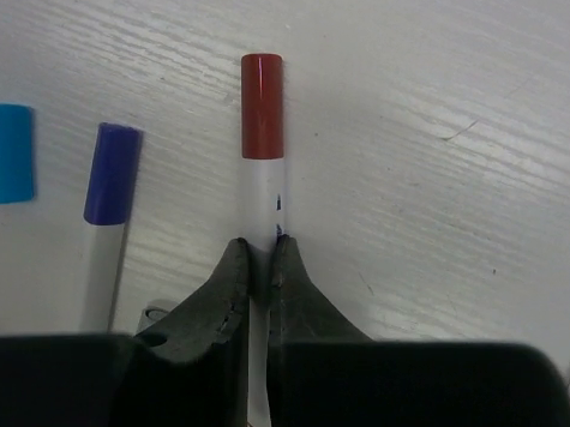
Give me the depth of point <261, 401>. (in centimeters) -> The distance from the camera to point <261, 401> is 5.0 cm.
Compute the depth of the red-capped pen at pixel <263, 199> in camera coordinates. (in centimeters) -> The distance between the lens and the red-capped pen at pixel <263, 199> is 13.8 cm.
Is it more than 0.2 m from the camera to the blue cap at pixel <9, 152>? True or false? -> False
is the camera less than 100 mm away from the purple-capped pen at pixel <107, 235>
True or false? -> False
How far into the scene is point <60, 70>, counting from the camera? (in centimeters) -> The distance from the camera to point <60, 70> is 13.9 cm.
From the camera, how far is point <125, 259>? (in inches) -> The range from the camera to point <125, 259> is 6.0 in.
